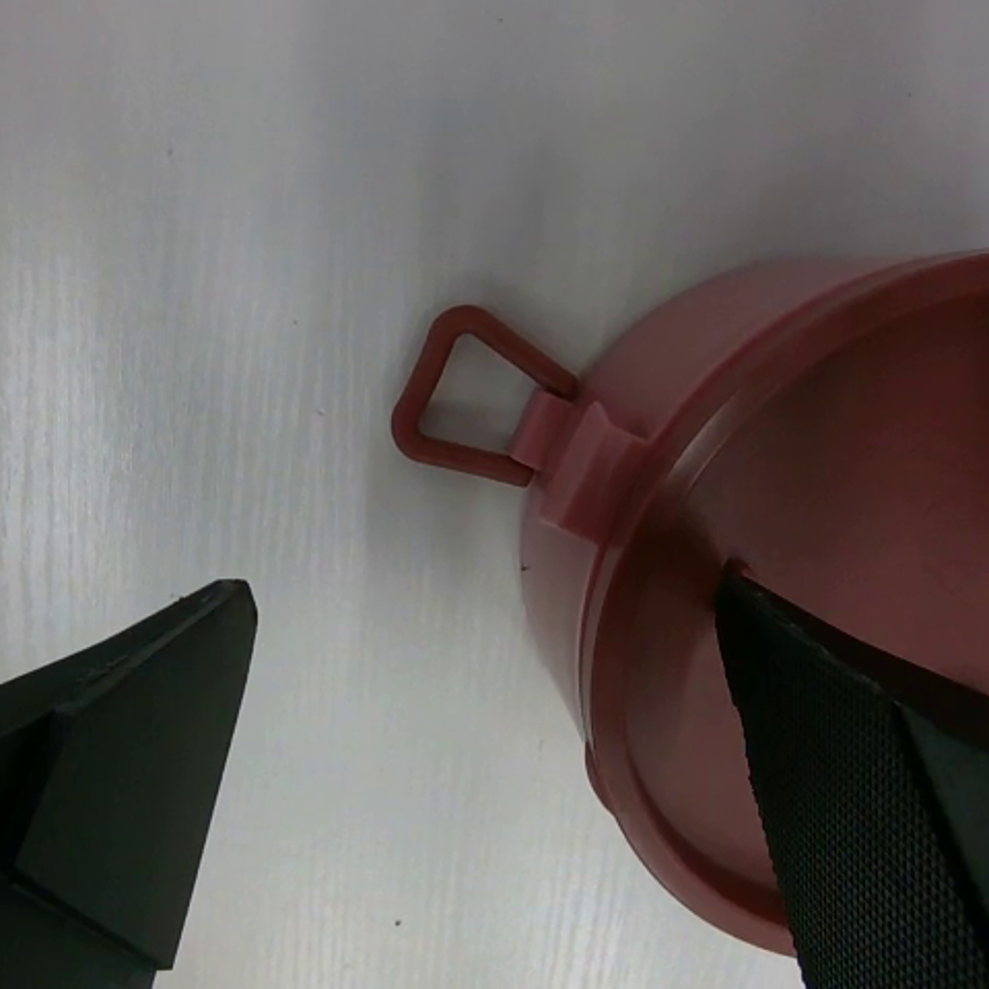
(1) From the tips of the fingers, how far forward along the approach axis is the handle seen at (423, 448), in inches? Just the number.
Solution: 2.1
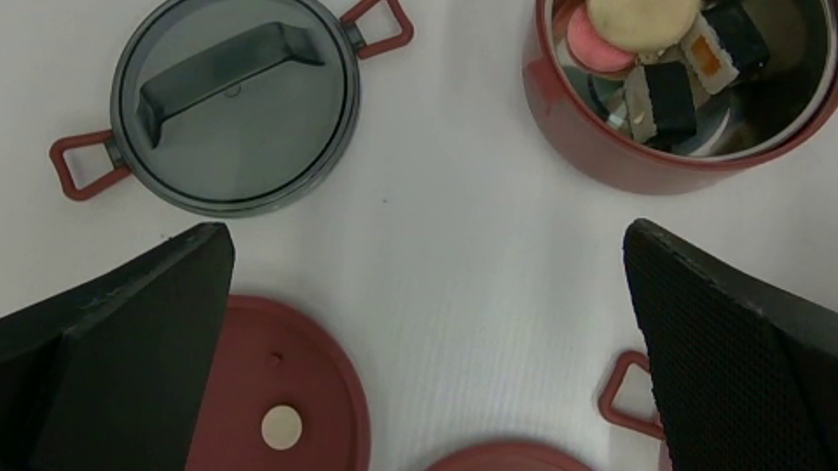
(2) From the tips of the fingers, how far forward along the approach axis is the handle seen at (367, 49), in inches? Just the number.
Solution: 8.7
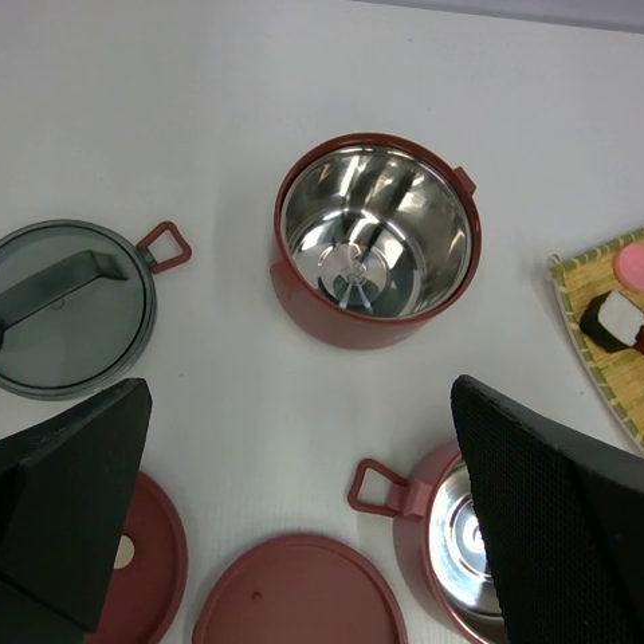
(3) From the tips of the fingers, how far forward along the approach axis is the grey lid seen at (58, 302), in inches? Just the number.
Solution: 7.2
